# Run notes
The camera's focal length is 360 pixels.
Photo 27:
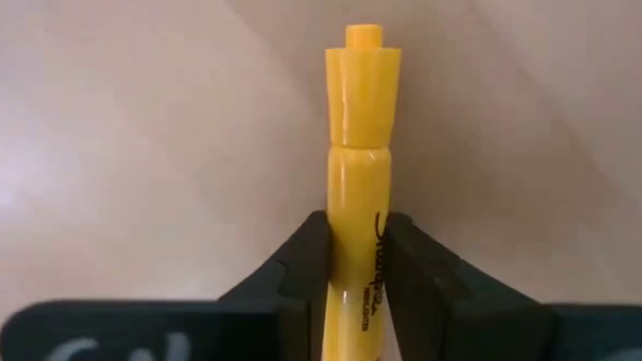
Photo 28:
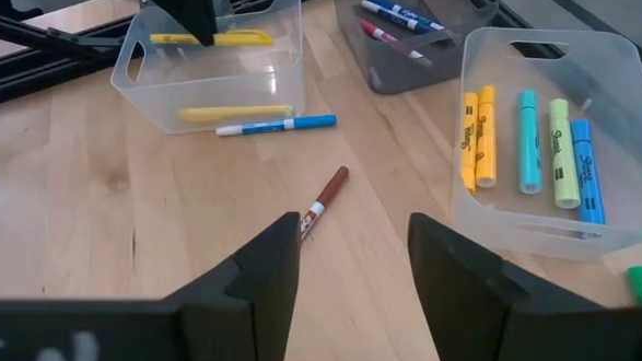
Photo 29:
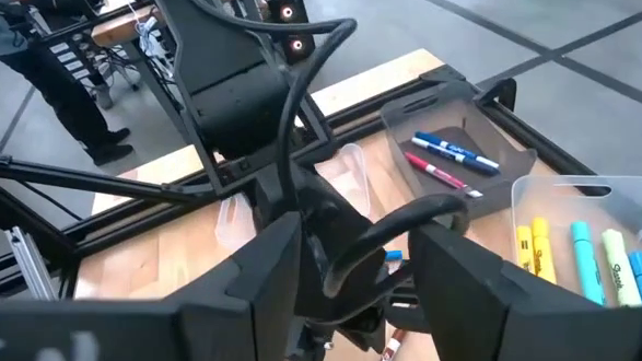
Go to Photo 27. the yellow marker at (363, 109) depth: 8.2 centimetres
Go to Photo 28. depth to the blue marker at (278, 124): 39.6 centimetres
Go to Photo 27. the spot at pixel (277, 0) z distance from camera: 9.3 centimetres
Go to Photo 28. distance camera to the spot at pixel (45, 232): 36.8 centimetres
